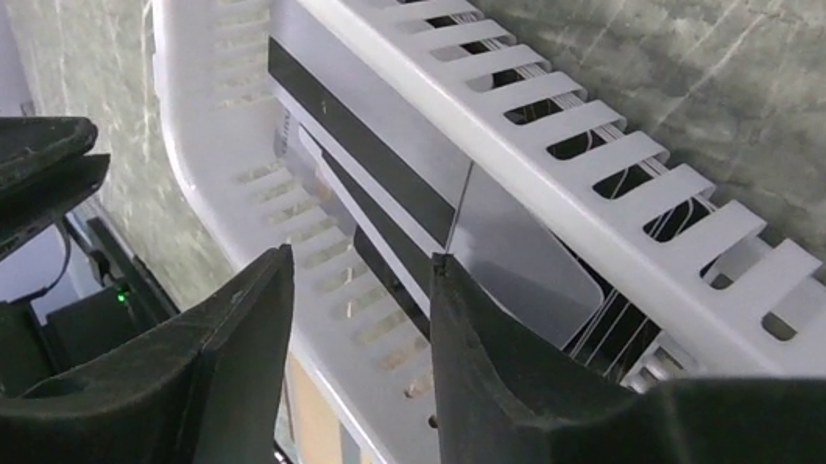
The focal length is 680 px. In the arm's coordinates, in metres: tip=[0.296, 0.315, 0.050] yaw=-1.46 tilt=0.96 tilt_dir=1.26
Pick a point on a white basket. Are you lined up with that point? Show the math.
White basket: at (360, 352)
Spot straight below the gripper: (433, 230)
Error right in the picture ~ -0.012 m
Error up in the picture ~ -0.041 m
Picture right, in the arm's axes = (cos(yaw), sin(yaw)) = (cos(-1.46), sin(-1.46)) = (0.111, -0.994)
Picture up, in the arm's axes = (-sin(yaw), cos(yaw)) = (0.994, 0.111)
Move = error right * picture right + error up * picture up = -0.012 * (0.111, -0.994) + (-0.041) * (0.994, 0.111) = (-0.042, 0.007) m
Target = tip + move = (0.296, 0.315) + (-0.042, 0.007) = (0.254, 0.322) m
Distance to move = sqrt((-0.042)**2 + 0.007**2) = 0.043 m
Lined up (within 0.02 m)? 0.043 >= 0.02, so no
